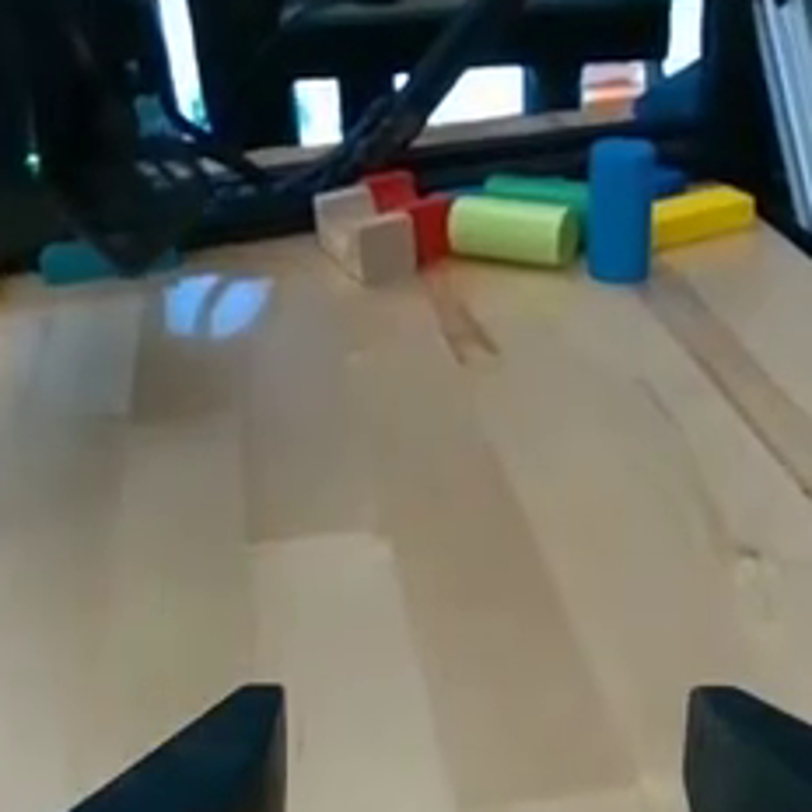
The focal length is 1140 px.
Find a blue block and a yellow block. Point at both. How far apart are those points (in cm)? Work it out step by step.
Blue block: at (617, 243), depth ≈ 52.0 cm
Yellow block: at (705, 215), depth ≈ 55.8 cm
Difference in the image plane ≈ 5.8 cm
Depth difference = 55.8 - 52.0 = 3.8 cm
Straight-line distance = √(difference in the image plane² + depth difference²) = √(5.8² + 3.8²) = 6.9 cm
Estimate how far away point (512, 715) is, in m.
0.302
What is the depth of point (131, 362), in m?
0.507
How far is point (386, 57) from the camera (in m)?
0.834
